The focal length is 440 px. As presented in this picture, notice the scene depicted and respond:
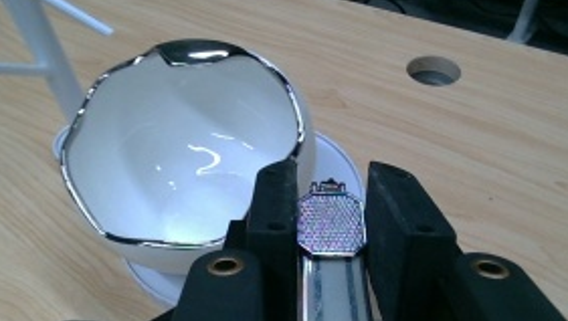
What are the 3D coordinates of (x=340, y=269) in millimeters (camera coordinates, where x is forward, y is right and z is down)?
(86, 11, 22)

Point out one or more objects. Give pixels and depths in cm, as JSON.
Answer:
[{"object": "wristwatch", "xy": [330, 223], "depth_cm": 10.3}, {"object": "white bowl", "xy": [180, 158], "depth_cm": 29.5}]

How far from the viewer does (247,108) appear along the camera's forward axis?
0.276 m

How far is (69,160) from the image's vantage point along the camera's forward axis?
9.18 inches

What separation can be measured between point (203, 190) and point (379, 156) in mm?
137

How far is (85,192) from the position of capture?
0.232 meters

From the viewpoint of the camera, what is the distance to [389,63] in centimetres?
42.4

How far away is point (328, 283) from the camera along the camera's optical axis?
8.3 centimetres

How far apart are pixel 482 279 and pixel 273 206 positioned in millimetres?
39

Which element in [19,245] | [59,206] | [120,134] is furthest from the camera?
[59,206]

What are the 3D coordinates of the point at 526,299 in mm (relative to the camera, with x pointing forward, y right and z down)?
(61, 35, 20)

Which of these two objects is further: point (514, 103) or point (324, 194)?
point (514, 103)

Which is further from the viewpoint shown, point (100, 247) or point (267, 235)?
point (100, 247)

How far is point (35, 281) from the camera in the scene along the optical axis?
0.281m

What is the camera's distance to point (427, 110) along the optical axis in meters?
0.372

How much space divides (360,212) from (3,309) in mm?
262

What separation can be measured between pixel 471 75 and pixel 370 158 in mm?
146

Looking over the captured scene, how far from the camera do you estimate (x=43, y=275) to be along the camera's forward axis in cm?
28.4
